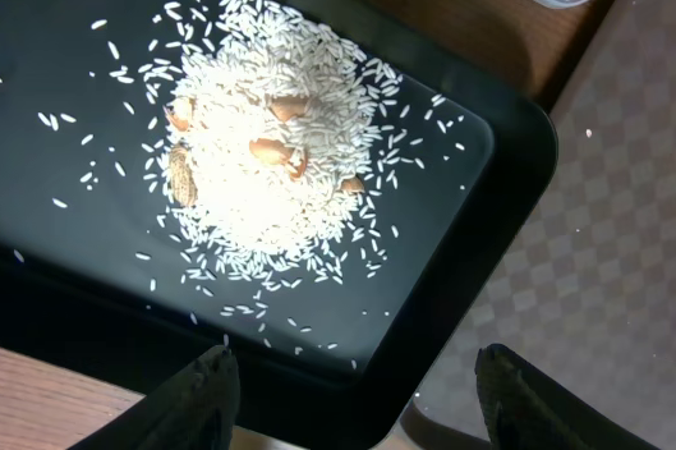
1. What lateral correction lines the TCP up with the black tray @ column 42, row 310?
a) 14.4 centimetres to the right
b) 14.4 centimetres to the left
b
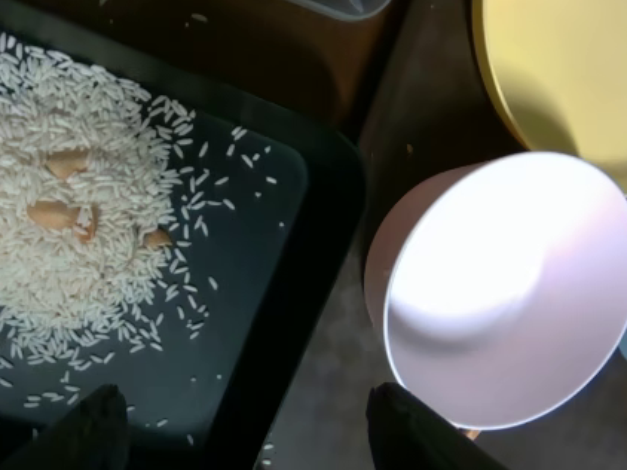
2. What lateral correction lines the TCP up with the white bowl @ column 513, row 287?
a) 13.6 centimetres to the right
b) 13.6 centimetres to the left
a
